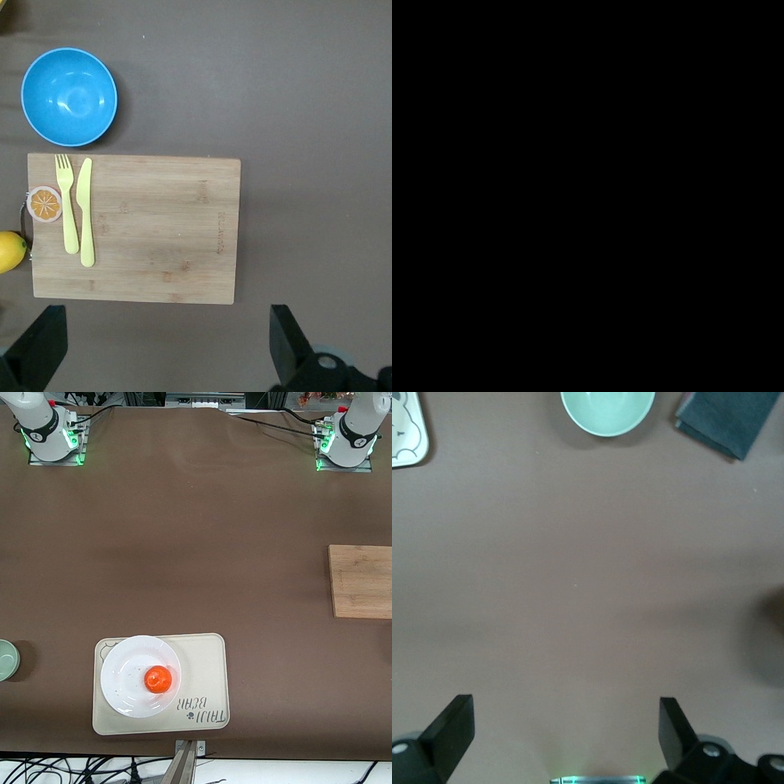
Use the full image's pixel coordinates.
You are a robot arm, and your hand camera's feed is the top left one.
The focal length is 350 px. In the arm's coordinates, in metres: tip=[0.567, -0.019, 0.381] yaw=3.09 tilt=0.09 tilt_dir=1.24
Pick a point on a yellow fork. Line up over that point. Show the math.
Yellow fork: at (68, 205)
Where the gripper would land: (190, 180)
Gap right in the image ≈ -0.190 m
Gap up in the image ≈ -0.036 m
Image right, in the arm's axes = (cos(yaw), sin(yaw)) = (cos(3.09), sin(3.09)) = (-0.999, 0.052)
Image up, in the arm's axes = (-sin(yaw), cos(yaw)) = (-0.052, -0.999)
Move = gap right × image right + gap up × image up = -0.190 × (-0.999, 0.052) + (-0.036) × (-0.052, -0.999) = (0.192, 0.026) m
Goal = tip + move = (0.567, -0.019) + (0.192, 0.026) = (0.759, 0.007) m
Length of the move = √(0.192² + 0.026²) = 0.194 m
Lined up before moving (within 0.02 m)? 0.194 ≥ 0.02, so no
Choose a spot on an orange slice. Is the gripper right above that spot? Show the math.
Orange slice: at (44, 205)
Where the gripper would land: (190, 180)
Gap right in the image ≈ -0.229 m
Gap up in the image ≈ -0.035 m
Image right, in the arm's axes = (cos(yaw), sin(yaw)) = (cos(3.09), sin(3.09)) = (-0.999, 0.052)
Image up, in the arm's axes = (-sin(yaw), cos(yaw)) = (-0.052, -0.999)
Move = gap right × image right + gap up × image up = -0.229 × (-0.999, 0.052) + (-0.035) × (-0.052, -0.999) = (0.231, 0.023) m
Goal = tip + move = (0.567, -0.019) + (0.231, 0.023) = (0.798, 0.004) m
Length of the move = √(0.231² + 0.023²) = 0.232 m
Lined up (within 0.02 m)? 0.232 ≥ 0.02, so no
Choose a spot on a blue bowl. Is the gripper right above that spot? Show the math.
Blue bowl: at (70, 96)
Where the gripper would land: (190, 180)
Gap right in the image ≈ -0.179 m
Gap up in the image ≈ 0.129 m
Image right, in the arm's axes = (cos(yaw), sin(yaw)) = (cos(3.09), sin(3.09)) = (-0.999, 0.052)
Image up, in the arm's axes = (-sin(yaw), cos(yaw)) = (-0.052, -0.999)
Move = gap right × image right + gap up × image up = -0.179 × (-0.999, 0.052) + 0.129 × (-0.052, -0.999) = (0.172, -0.138) m
Goal = tip + move = (0.567, -0.019) + (0.172, -0.138) = (0.739, -0.157) m
Length of the move = √(0.172² + (-0.138)²) = 0.221 m
Lined up (within 0.02 m)? 0.221 ≥ 0.02, so no
